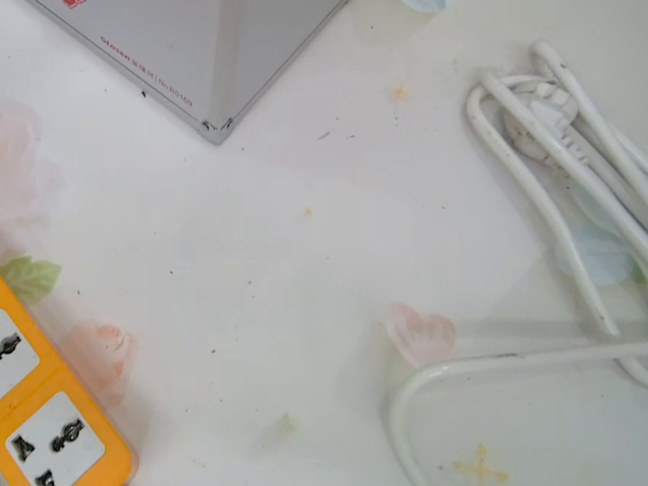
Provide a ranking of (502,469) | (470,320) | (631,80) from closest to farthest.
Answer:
(502,469) → (470,320) → (631,80)

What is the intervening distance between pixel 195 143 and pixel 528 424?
227 millimetres

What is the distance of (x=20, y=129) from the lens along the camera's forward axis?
10.84 inches

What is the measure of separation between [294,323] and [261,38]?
14.2 centimetres

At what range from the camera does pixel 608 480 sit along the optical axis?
29.9 cm

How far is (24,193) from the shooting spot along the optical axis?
262mm

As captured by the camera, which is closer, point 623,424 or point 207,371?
point 207,371

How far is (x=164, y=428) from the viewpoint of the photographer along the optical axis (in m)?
0.24

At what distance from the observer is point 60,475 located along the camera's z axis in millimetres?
193

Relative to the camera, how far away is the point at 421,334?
0.30 meters

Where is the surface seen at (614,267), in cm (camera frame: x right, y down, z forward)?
(14.9, 1.3, 34.3)

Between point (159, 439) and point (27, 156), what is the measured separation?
17.6cm

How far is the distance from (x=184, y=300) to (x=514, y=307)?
0.592 feet

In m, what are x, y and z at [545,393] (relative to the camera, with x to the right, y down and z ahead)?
(0.106, 0.073, 0.307)

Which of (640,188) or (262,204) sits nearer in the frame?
(262,204)

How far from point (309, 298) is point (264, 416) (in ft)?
0.21

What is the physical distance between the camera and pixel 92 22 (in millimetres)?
289

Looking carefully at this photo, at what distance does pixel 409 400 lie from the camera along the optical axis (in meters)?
0.28

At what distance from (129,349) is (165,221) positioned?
0.07 m

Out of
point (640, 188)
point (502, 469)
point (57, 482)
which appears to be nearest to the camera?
point (57, 482)

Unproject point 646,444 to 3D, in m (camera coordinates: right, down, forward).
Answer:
(0.150, 0.094, 0.312)

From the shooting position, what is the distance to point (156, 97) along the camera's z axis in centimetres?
30.6

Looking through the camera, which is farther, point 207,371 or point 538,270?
point 538,270
